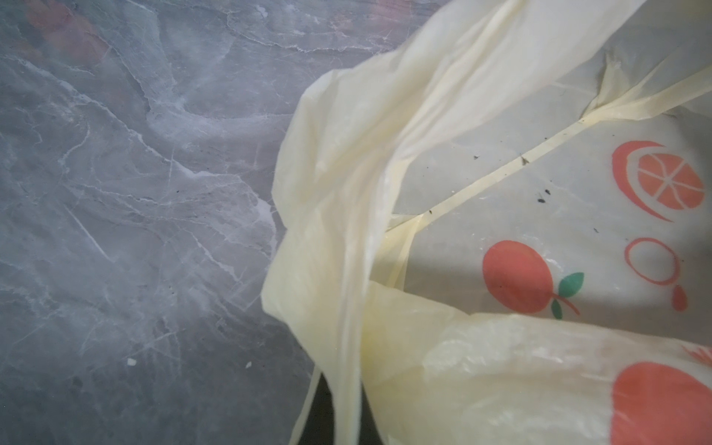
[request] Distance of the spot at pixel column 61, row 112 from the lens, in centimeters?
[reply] That's 22 centimeters.
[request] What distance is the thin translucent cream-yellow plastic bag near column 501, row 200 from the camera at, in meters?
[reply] I'd say 0.18 meters.
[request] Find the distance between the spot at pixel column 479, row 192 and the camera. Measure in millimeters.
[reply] Close to 183 millimeters.
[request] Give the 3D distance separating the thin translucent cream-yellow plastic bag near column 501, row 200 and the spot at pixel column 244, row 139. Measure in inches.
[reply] 8 inches
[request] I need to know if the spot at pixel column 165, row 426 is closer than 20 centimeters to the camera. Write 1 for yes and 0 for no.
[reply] 1
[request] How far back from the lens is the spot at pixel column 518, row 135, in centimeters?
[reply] Approximately 20 centimeters.
